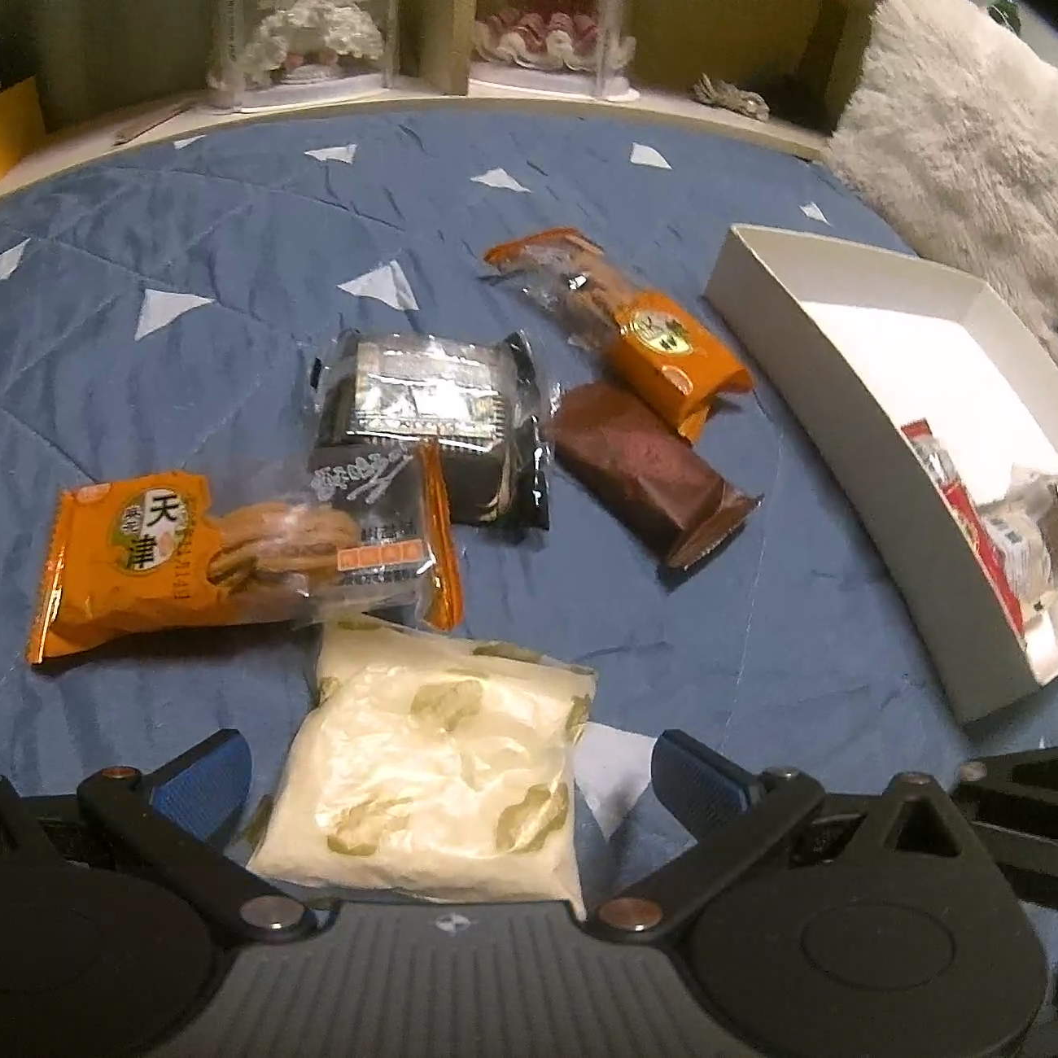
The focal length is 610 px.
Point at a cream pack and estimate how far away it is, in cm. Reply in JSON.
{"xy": [445, 774], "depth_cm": 14.5}
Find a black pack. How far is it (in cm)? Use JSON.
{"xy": [445, 424], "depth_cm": 18.8}
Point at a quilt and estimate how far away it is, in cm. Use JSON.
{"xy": [209, 343], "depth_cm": 22.6}
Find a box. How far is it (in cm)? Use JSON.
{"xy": [819, 391], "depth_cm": 23.6}
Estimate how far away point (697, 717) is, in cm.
18.2
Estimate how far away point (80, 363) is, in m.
0.214
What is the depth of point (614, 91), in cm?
42.8
